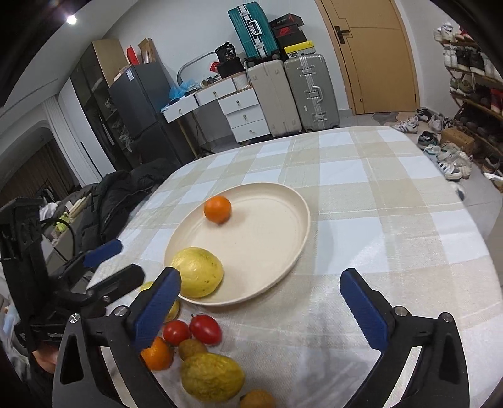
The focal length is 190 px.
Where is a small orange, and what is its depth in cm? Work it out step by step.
Pixel: (218, 209)
Endpoints: (217, 195), (217, 224)
Apparent size = 224 - 195 = 29 px
Actual size ≈ 4.3 cm
Depth = focal length · actual size / apparent size = 190 · 4.3 / 29 = 28.2 cm
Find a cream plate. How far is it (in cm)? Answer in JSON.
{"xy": [302, 201], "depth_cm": 23.6}
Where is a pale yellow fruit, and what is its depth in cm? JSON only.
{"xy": [198, 271], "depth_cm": 17.6}
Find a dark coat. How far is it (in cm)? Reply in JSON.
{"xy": [126, 195], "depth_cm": 71.5}
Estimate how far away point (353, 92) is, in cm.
201.8
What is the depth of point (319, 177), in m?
0.311
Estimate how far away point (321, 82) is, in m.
1.423
